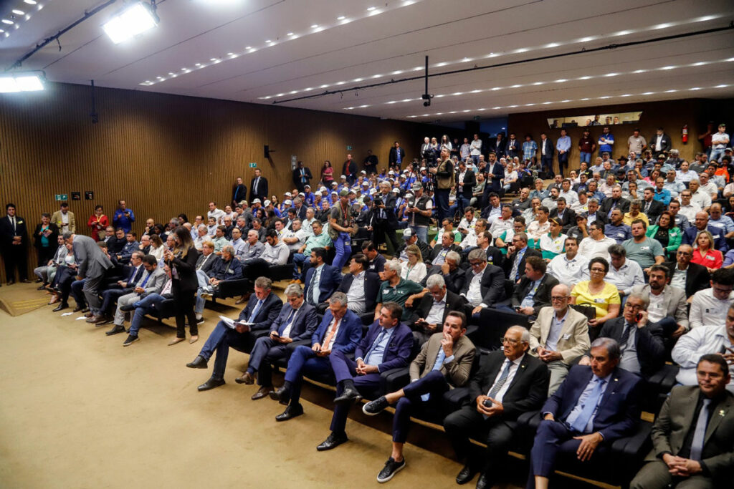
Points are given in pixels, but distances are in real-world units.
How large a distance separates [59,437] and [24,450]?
0.75ft

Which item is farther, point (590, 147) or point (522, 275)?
point (590, 147)

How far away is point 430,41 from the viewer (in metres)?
7.04

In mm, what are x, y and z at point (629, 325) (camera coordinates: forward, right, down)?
(3154, 1893, 584)

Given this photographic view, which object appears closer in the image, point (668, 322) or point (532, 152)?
point (668, 322)

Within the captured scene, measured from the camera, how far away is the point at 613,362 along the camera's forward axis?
261cm

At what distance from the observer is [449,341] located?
320 cm

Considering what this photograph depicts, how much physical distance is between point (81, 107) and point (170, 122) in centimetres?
202

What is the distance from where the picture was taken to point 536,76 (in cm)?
961

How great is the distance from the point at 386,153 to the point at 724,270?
50.8 feet

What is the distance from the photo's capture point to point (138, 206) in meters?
10.8

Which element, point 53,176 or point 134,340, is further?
point 53,176

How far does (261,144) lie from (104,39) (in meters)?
6.92

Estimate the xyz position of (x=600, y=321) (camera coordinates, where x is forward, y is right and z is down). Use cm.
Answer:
(358, 191, 63)

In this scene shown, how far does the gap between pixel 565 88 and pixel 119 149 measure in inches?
438

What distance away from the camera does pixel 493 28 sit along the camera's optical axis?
635 cm

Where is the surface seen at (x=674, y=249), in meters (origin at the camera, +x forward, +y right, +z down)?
(5.25, 3.68, 0.06)

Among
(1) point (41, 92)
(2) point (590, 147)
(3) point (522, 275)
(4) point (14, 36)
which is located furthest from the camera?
(2) point (590, 147)

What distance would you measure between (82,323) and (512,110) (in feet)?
47.8

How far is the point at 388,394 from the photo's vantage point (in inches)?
125

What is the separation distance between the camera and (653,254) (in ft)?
15.6

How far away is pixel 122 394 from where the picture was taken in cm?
417

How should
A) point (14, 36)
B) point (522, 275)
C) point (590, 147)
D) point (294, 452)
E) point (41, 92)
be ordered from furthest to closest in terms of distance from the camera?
1. point (590, 147)
2. point (41, 92)
3. point (14, 36)
4. point (522, 275)
5. point (294, 452)
